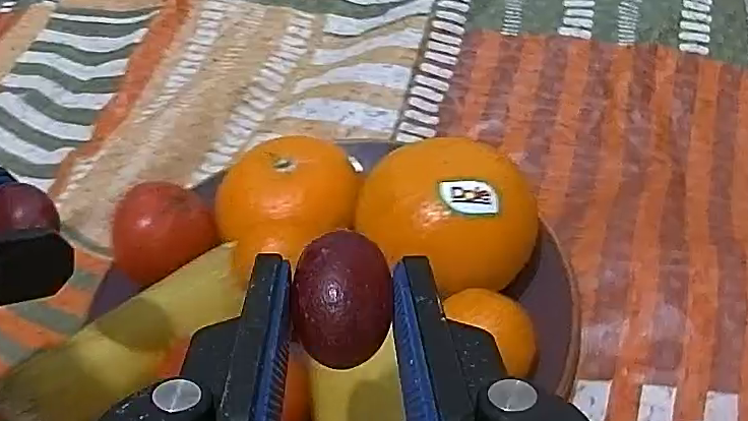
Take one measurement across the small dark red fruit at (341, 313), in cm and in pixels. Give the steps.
Actual span ≈ 2.7 cm
Opposite edges: (341, 230), (341, 368)
Span in the image = 368 - 230 = 138 px
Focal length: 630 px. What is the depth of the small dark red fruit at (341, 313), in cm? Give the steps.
Depth = focal length * actual span / span in the image = 630 * 2.7 / 138 = 12.3 cm
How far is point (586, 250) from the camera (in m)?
0.23
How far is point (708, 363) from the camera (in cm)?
17.9
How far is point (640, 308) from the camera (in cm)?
20.3
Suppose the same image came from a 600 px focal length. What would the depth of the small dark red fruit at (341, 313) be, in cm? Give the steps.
Depth = focal length * actual span / span in the image = 600 * 2.7 / 138 = 11.7 cm
